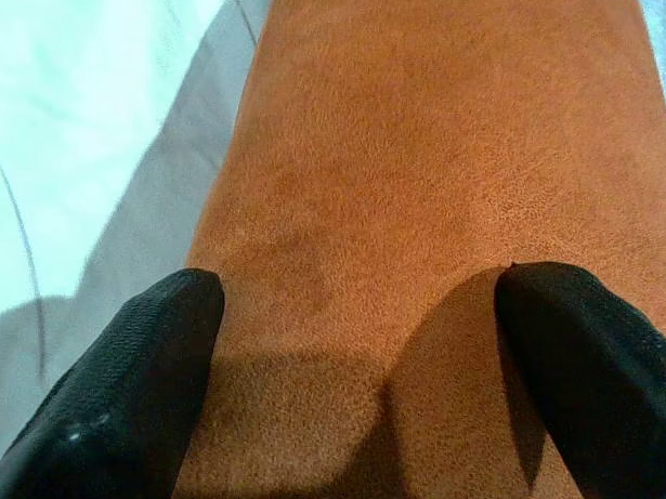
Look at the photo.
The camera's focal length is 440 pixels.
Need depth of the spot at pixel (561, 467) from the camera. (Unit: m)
Approx. 0.081 m.
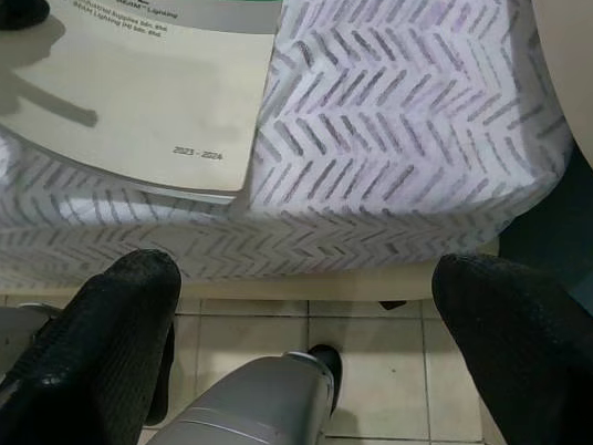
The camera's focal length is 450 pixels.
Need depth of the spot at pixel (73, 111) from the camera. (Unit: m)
Approx. 0.339 m.
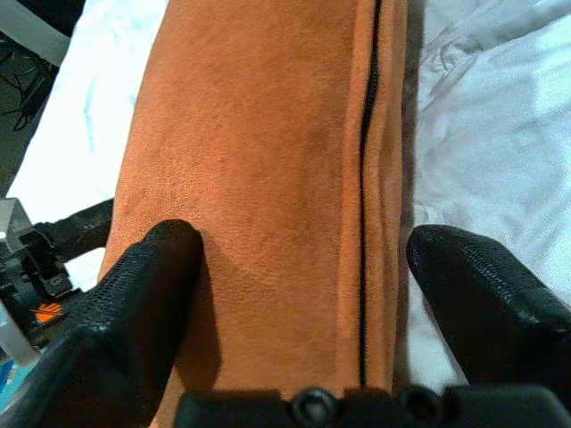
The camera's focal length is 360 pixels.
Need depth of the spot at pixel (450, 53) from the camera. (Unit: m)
Approx. 0.163 m.
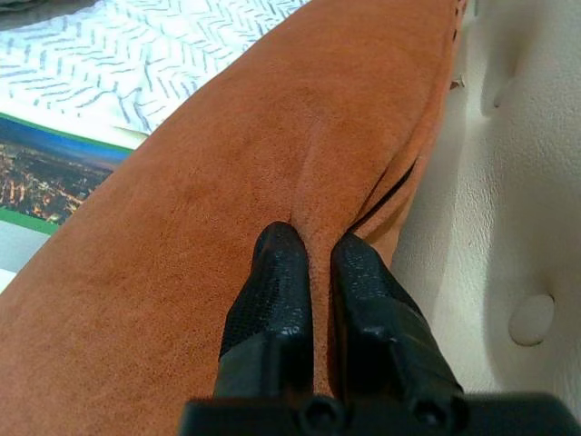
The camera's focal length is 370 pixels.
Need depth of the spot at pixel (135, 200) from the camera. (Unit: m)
Approx. 0.135 m.
